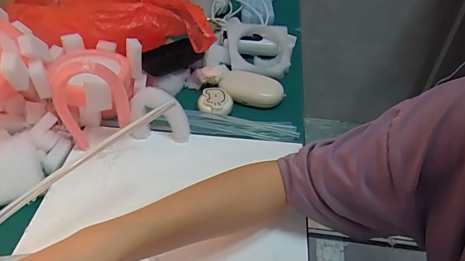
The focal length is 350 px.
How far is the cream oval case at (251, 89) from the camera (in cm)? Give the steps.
Endpoints: (219, 81), (283, 96)
Actual span ≈ 10.1 cm
Span in pixels = √((283 − 219)² + (96 − 81)²) = 66 px
Depth = focal length × actual span / span in pixels = 350 × 10.1 / 66 = 53.6 cm
